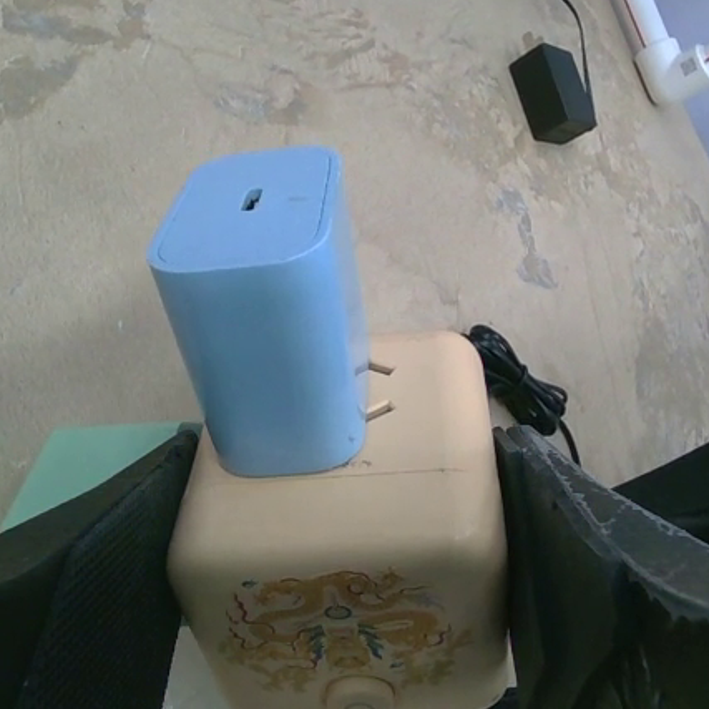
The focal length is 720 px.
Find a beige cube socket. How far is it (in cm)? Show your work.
Location: (339, 567)
Edges: (176, 526), (501, 521)
Size in pixels = √((501 - 176)² + (526 - 521)²) = 325 px
Real size ≈ 5.3 cm
Distance from the camera = focal length × real size / size in pixels = 720 × 5.3 / 325 = 11.7 cm
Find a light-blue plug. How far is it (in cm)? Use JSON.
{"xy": [251, 256], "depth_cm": 10.3}
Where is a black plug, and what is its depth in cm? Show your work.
Location: (558, 107)
Edges: (536, 47), (570, 139)
Size in pixels = √((570 - 536)² + (139 - 47)²) = 98 px
Real size ≈ 5.5 cm
Distance from the camera = focal length × real size / size in pixels = 720 × 5.5 / 98 = 40.4 cm
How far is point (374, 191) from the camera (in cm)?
29.9
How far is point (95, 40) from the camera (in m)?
0.23
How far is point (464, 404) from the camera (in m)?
0.13
